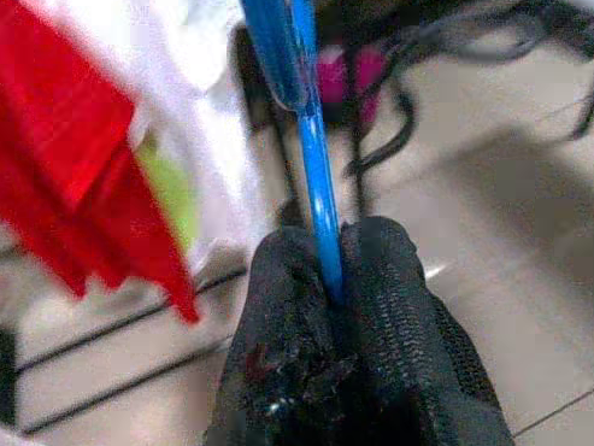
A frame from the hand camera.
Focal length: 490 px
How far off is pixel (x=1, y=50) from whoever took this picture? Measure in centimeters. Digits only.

37.1

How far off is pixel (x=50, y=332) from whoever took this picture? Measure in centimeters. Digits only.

95.9

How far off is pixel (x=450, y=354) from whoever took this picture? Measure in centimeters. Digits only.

6.3

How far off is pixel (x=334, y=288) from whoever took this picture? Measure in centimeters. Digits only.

7.7

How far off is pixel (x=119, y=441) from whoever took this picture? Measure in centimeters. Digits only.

81.2

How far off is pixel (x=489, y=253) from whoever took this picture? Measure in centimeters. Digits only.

90.3

